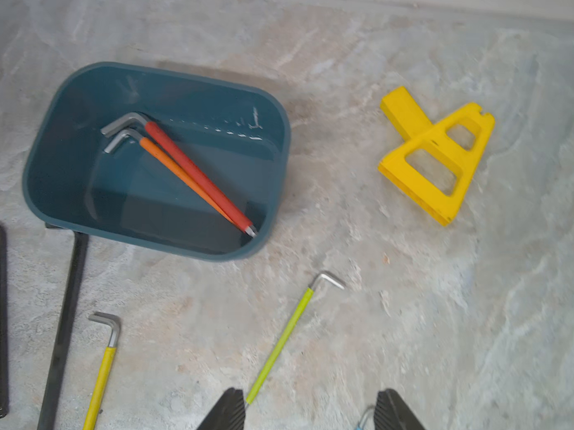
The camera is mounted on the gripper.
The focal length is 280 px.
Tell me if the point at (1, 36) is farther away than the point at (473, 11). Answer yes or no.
Yes

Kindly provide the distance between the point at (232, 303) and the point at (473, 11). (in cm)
46.9

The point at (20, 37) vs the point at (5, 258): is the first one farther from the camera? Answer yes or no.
Yes

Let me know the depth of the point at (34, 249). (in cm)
35.5

